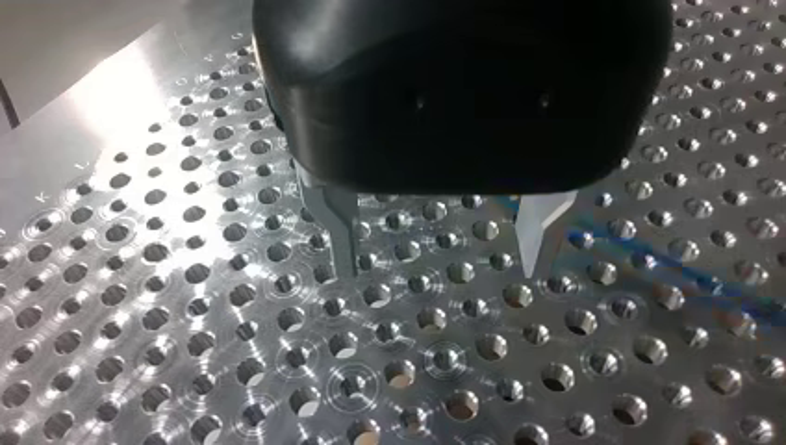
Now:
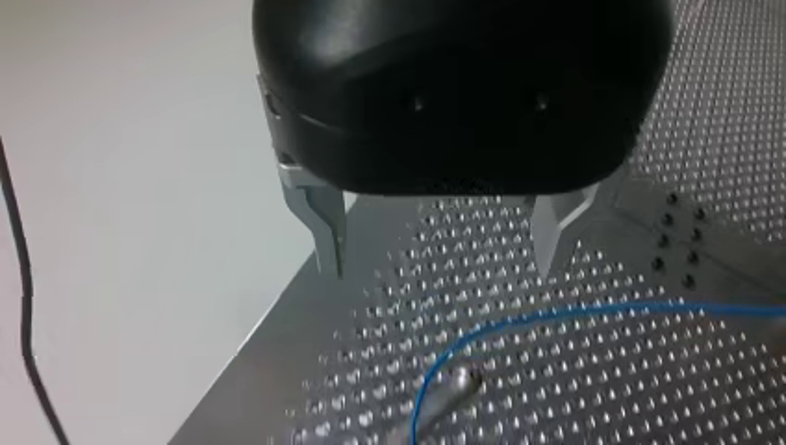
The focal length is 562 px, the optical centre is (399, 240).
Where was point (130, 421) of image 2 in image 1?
[65, 60]
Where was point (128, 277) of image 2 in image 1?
out of view
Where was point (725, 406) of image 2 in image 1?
out of view
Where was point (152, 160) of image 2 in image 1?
out of view
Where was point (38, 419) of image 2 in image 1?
out of view
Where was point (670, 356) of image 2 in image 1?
out of view
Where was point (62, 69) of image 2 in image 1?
out of view
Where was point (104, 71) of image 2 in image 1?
out of view
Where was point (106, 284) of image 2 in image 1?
out of view
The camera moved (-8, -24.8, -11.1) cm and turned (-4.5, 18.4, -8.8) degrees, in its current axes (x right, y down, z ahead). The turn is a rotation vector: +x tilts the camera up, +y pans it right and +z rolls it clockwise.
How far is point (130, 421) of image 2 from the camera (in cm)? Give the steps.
In image 1: (65, 60)
Lens distortion: small
Corrected for the turn = (65, 60) rotated by (4.5, -18.4, 8.8) degrees = (-219, -139)
Disparity in y = -139 - 421 = -560 px
Pixels from centre = -139 - 240 = -379 px
Depth = (focal length * move down - pixels from centre * move ahead) / disparity = (562 * (-24.8) - (-379) * (-11.1)) / (-560) = (-13937.6 - 4206.9) / (-560) = -18144.5 / (-560) = 32.4 cm
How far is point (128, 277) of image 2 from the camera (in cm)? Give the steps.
In image 1: out of view, so can't triangulate
Depth ~ 37.5 cm
